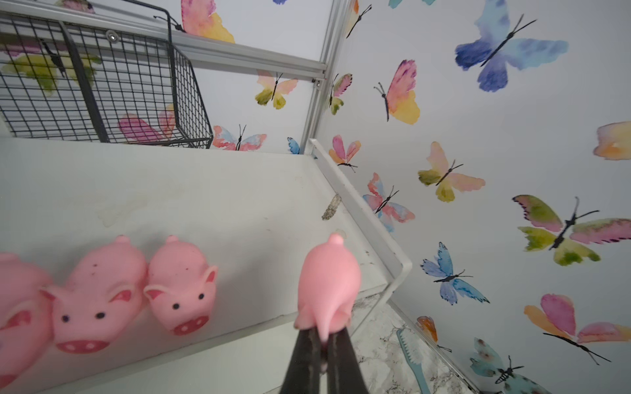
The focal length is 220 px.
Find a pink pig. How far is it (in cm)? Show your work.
Location: (180, 290)
Edge pixels: (149, 263), (211, 310)
Size in the image = sqrt((211 - 149)**2 + (310 - 263)**2) = 78 px
True size ~ 3.9 cm
Depth = focal length * true size / size in the image = 220 * 3.9 / 78 = 11.0 cm
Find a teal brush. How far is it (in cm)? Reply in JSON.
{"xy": [406, 337], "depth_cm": 52.7}
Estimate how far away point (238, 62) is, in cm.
42.1
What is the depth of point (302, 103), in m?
0.600
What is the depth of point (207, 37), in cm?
37.8
